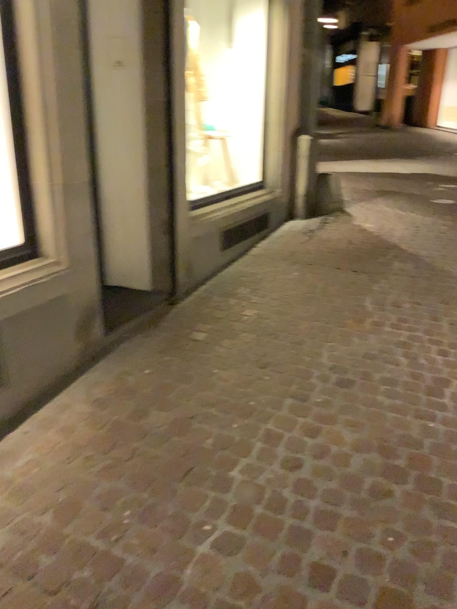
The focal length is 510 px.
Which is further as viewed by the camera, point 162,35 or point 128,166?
point 128,166

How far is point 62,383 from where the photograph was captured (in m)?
2.42

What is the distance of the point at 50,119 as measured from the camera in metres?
2.18

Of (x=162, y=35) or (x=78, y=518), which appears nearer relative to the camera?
(x=78, y=518)

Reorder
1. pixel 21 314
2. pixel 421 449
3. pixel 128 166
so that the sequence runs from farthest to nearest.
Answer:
pixel 128 166 > pixel 21 314 > pixel 421 449

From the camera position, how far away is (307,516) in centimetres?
169

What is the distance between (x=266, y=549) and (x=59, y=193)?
1.70 m

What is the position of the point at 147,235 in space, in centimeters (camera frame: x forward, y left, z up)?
(328, 52, 40)

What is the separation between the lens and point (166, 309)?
3184mm

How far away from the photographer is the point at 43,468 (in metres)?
1.89

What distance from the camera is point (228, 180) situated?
4910 millimetres

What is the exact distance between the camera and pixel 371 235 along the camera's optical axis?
15.6ft

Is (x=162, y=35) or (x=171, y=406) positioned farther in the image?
(x=162, y=35)

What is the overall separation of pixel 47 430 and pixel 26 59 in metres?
1.55

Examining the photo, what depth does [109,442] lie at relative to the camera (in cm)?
202

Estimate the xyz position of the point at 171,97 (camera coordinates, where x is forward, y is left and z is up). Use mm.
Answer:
(2988, 332, 1184)

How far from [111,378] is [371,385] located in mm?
1248

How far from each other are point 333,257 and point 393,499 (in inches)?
105

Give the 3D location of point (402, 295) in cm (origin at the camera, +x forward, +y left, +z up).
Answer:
(340, -118, 2)

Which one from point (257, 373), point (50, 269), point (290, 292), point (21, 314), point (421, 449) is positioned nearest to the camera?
point (421, 449)

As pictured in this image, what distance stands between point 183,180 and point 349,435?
76.9 inches

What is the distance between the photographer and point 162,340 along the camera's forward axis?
2.81 m

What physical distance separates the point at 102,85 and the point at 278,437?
237 centimetres
